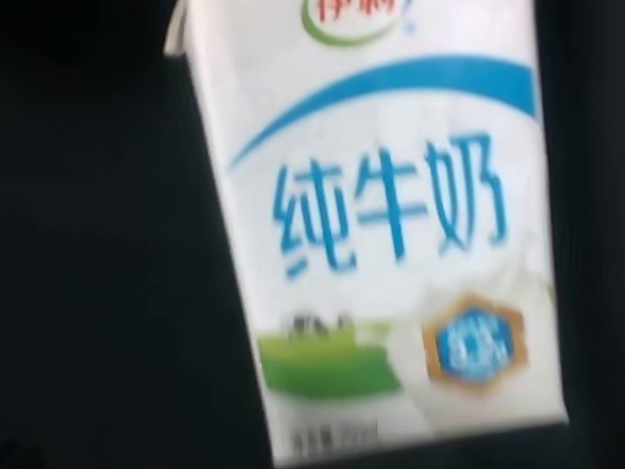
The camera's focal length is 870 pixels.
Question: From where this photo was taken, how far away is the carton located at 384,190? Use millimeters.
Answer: I'd say 170 mm.

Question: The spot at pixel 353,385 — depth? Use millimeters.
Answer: Looks like 180 mm.

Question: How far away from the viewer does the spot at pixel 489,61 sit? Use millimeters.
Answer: Approximately 163 mm.

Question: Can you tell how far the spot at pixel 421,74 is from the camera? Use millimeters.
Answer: 164 mm or so.

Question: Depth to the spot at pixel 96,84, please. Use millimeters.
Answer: Depth: 207 mm.

